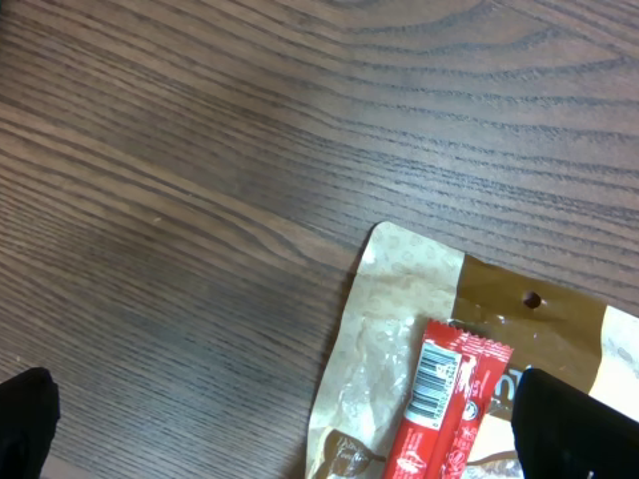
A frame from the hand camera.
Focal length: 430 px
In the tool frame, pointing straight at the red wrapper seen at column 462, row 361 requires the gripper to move down.
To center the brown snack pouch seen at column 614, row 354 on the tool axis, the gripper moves 5.9 in right and 2.2 in down.
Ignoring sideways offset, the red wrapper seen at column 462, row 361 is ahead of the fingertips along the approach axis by 2.4 in.
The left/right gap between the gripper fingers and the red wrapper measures 2.9 in right.
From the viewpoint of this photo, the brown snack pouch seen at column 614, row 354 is 7.5 in away.
